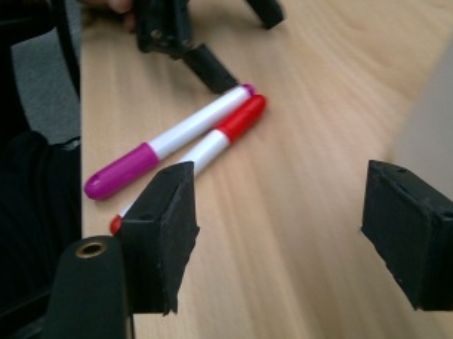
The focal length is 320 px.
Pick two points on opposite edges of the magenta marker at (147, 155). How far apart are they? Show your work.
True span ~ 13.3 cm
Edges: (86, 194), (252, 89)
Apparent span = sqrt((252 - 86)**2 + (194 - 89)**2) = 196 px
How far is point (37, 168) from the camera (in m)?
0.284
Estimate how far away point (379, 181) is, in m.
0.093
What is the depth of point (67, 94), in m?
1.106
